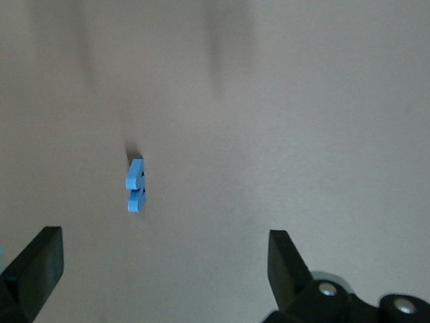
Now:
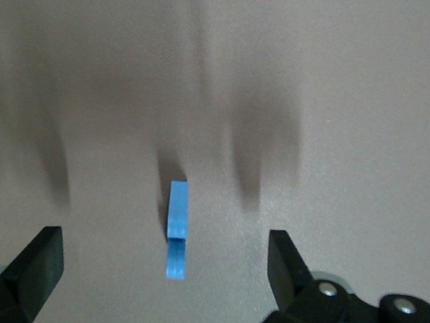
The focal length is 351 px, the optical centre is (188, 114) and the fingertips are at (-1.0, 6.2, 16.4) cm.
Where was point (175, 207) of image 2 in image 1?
[132, 172]
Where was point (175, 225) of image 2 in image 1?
[131, 182]
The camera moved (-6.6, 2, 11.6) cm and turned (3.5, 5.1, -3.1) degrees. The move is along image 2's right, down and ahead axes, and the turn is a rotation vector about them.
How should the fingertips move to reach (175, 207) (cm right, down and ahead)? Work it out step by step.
Match in image 1: (132, 172)
Lens distortion: small
Corrected for the turn = (132, 172) rotated by (-3.5, -5.1, 3.1) degrees = (95, 192)
Disparity in x = 95 − 175 = -80 px
Pixels from centre = 95 − 188 = -93 px
Depth = (focal length × move right − pixels from centre × move ahead) ÷ disparity = (351 × (-6.6) − (-93) × 11.6) ÷ (-80) = (-2316.6 − (-1078.8)) ÷ (-80) = -1237.8 ÷ (-80) = 15.5 cm
Right of the camera = (x − centre x) × depth ÷ focal length = (175 − 188) × 15.5 ÷ 351 = -0.6 cm
Down from the camera = (y − centre y) × depth ÷ focal length = (207 − 114) × 15.5 ÷ 351 = 4.1 cm
Offset = (right, down, depth) − fingertips = (-0.6, 4.1, 15.5) − (-1.0, 6.2, 16.4) = (0.4, -2.1, -0.9) cm
Between the fingers? no
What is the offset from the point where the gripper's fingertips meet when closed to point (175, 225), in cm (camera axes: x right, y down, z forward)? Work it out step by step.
Match in image 1: (131, 182)
Lens distortion: small
Corrected for the turn = (131, 182) rotated by (-3.5, -5.1, 3.1) degrees = (93, 202)
Disparity in x = 93 − 175 = -82 px
Pixels from centre = 93 − 188 = -95 px
Depth = (focal length × move right − pixels from centre × move ahead) ÷ disparity = (351 × (-6.6) − (-95) × 11.6) ÷ (-82) = (-2316.6 − (-1102)) ÷ (-82) = -1214.6 ÷ (-82) = 14.8 cm
Right of the camera = (x − centre x) × depth ÷ focal length = (175 − 188) × 14.8 ÷ 351 = -0.5 cm
Down from the camera = (y − centre y) × depth ÷ focal length = (225 − 114) × 14.8 ÷ 351 = 4.7 cm
Offset = (right, down, depth) − fingertips = (-0.5, 4.7, 14.8) − (-1.0, 6.2, 16.4) = (0.5, -1.5, -1.6) cm
Between the fingers? maybe
